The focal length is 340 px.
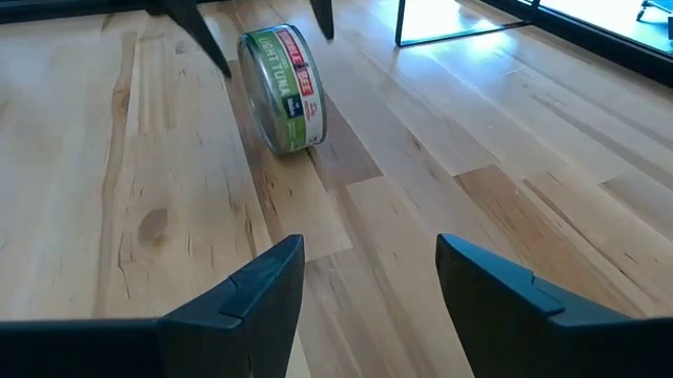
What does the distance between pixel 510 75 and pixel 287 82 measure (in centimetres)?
25.9

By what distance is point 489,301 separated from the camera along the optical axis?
7.5 centimetres

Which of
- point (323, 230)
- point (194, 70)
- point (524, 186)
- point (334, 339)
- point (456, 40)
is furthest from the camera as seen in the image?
point (456, 40)

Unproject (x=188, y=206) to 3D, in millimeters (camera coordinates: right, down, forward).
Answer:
(-101, 10, 222)

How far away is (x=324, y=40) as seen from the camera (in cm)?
41.7

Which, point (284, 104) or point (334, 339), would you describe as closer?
point (334, 339)

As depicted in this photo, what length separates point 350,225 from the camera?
0.21m

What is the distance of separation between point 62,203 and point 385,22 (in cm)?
41.4

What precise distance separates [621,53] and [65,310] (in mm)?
531

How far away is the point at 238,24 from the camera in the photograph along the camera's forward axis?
1.485 feet

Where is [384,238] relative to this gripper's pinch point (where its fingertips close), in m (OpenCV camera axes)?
(0.014, 0.011, 0.095)

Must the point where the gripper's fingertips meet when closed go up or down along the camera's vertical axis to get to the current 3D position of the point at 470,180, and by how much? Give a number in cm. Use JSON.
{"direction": "up", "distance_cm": 2.6}

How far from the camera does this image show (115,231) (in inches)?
8.13

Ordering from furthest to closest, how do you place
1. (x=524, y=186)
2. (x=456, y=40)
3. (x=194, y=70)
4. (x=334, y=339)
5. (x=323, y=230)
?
(x=456, y=40)
(x=194, y=70)
(x=524, y=186)
(x=323, y=230)
(x=334, y=339)

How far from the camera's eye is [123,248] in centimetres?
19.8

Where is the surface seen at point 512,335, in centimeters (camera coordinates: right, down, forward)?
(3.3, 2.9, 6.7)

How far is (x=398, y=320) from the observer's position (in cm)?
16.9

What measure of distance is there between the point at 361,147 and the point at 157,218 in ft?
0.49

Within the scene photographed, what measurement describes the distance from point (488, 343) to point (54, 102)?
0.40 meters

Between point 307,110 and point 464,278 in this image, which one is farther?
point 307,110

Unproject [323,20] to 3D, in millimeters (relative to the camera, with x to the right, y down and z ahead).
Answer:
(-13, -108, 216)

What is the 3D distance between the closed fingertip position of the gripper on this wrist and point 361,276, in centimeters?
8.2

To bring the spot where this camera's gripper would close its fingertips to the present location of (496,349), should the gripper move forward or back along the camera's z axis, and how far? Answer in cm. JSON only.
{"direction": "back", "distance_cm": 3.6}

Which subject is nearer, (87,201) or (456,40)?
(87,201)

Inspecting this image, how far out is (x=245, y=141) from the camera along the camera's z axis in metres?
0.27

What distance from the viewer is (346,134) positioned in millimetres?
278

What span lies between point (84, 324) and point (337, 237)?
6.77 inches
